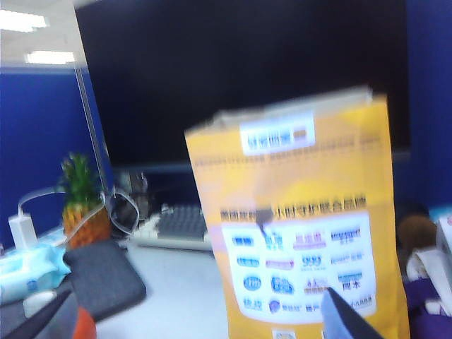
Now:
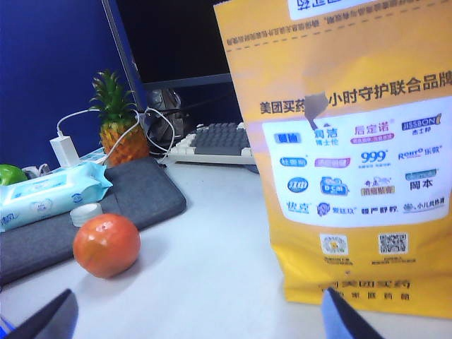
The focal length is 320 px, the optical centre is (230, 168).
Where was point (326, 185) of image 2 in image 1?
[276, 285]
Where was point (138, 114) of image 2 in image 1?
[104, 197]
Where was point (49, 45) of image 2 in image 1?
[24, 129]
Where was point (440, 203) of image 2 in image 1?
[368, 302]
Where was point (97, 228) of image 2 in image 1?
hidden
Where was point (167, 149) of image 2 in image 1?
[130, 232]
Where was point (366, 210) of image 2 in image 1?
[310, 308]
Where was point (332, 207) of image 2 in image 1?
[282, 305]
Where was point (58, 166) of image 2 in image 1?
[13, 245]
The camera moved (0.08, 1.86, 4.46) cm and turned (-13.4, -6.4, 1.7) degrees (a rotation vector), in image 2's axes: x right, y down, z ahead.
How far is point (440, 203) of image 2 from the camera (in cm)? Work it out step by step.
Match in image 1: (368, 302)
Lens distortion: small
Corrected for the turn = (368, 302) rotated by (13.4, 6.4, -1.7) degrees = (405, 221)
Shift in x = 405 - 440 = -35 px
Pixels from centre = 405 - 230 = 175 px
Depth = (focal length · move right - pixels from centre · move ahead) / shift = (320 · 0.08 - 175 · 4.46) / (-35) = (25.6 - 780.5) / (-35) = -754.9 / (-35) = 21.6 cm
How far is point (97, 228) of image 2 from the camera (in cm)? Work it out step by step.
Match in image 1: hidden, so can't triangulate
Depth by eye ≈ 38.8 cm
